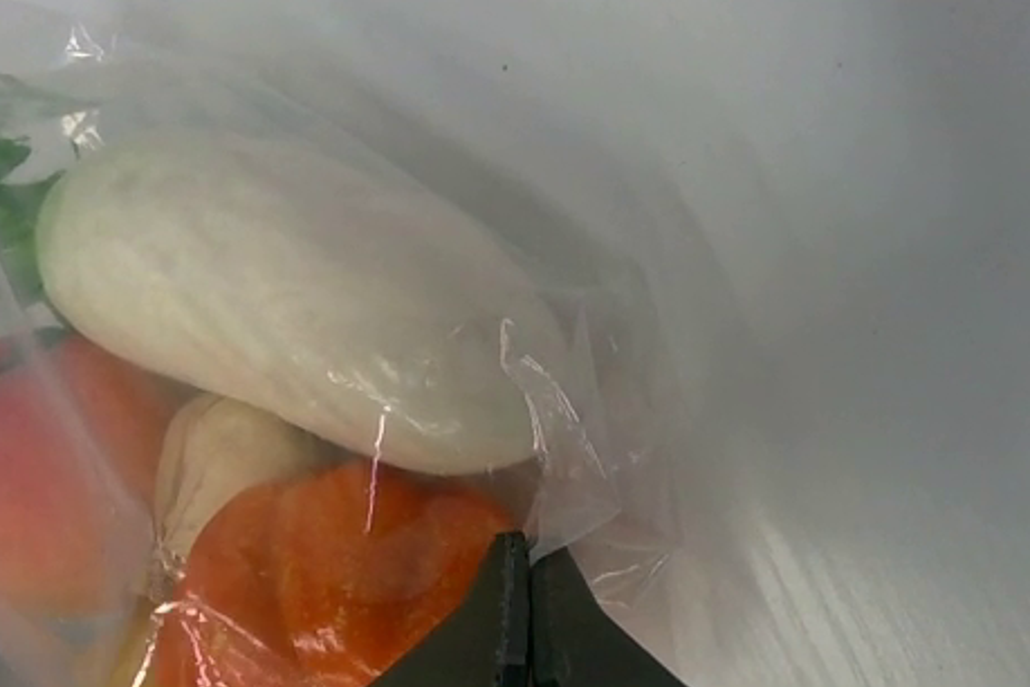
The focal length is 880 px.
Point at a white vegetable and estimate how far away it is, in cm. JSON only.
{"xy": [299, 286], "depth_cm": 15.3}
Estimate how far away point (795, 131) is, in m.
0.149
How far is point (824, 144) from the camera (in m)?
0.147
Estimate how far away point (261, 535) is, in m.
0.153
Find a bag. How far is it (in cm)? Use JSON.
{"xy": [196, 432], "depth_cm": 16.6}
